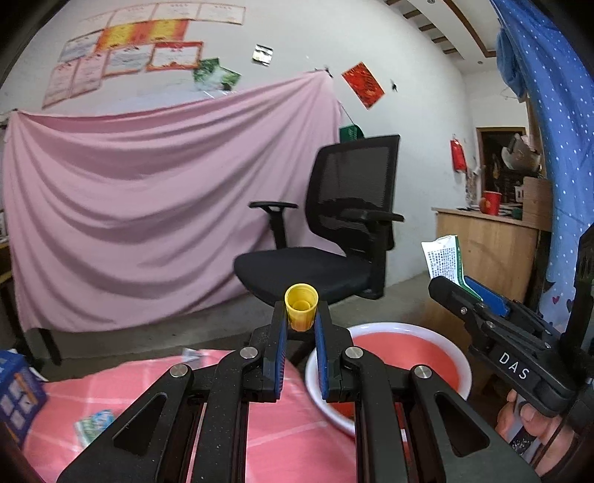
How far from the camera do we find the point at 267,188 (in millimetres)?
1062

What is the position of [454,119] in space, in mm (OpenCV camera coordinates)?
(2051, -1719, 2072)

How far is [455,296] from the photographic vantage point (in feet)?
0.400

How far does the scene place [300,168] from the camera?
1.100 metres

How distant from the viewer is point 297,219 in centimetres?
113.7

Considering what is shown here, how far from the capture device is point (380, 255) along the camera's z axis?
1.986 feet

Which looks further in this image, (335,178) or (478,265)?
(335,178)

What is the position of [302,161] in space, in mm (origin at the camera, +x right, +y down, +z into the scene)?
(22, -456, 1098)

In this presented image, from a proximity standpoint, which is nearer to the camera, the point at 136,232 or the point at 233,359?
the point at 233,359

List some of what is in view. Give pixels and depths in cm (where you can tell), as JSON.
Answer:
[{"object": "pink sheet", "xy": [148, 207], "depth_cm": 78.8}, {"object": "black chair", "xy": [334, 230], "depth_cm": 98.9}, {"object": "red basin", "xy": [404, 356], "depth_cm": 40.1}, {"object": "pink cloth", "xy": [117, 387]}]

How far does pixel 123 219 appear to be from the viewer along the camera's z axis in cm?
73.0

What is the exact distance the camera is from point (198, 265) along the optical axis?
0.940m

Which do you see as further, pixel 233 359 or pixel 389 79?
pixel 389 79

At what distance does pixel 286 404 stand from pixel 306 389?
0.057 meters

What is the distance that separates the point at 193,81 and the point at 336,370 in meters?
1.247

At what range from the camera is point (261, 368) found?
7.1 cm

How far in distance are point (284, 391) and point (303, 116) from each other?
122.0 cm

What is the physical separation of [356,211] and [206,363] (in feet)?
1.429
